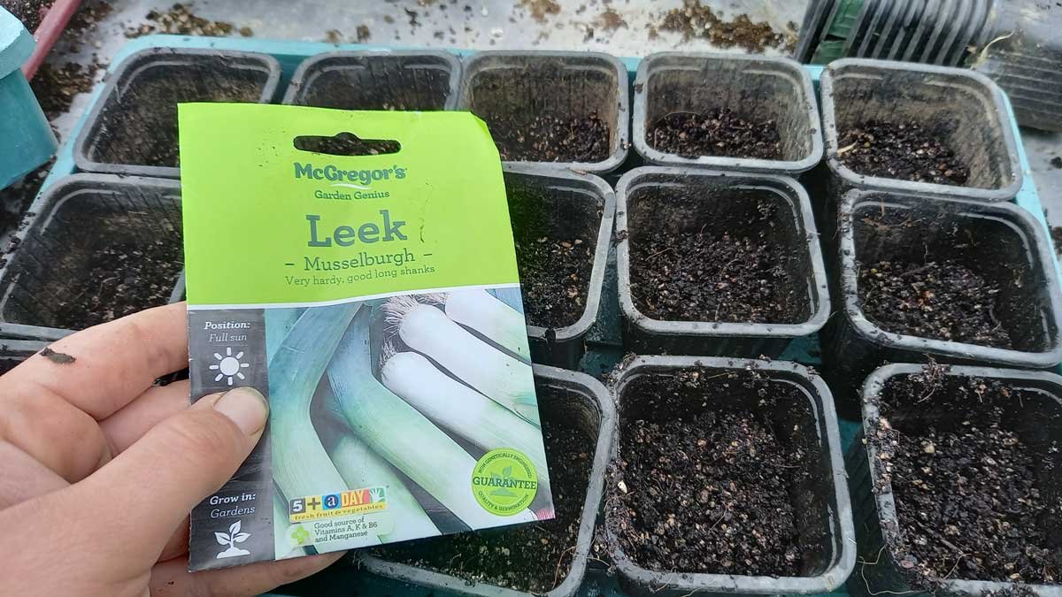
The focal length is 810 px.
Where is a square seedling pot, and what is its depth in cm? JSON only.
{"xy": [724, 235], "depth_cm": 34.3}
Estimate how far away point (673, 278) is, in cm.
32.8
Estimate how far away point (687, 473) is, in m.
0.288
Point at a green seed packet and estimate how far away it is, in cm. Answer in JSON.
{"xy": [357, 327], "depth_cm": 25.4}
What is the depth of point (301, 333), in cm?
24.8
